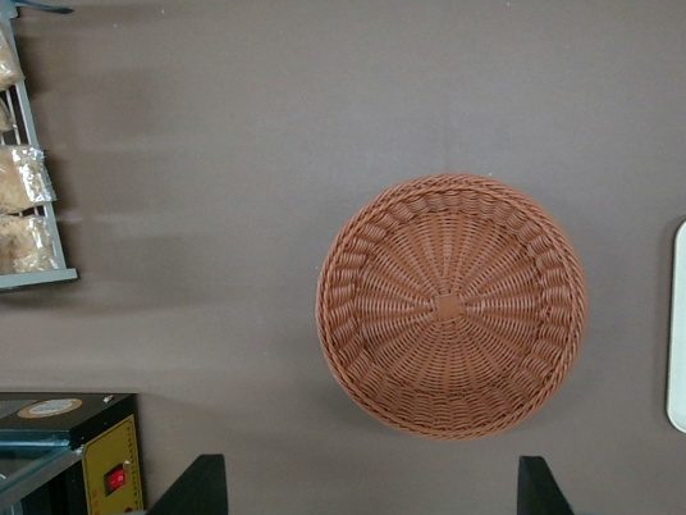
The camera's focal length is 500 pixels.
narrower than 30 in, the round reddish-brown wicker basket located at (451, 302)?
yes
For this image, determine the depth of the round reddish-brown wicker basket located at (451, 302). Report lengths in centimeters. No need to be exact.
58 cm
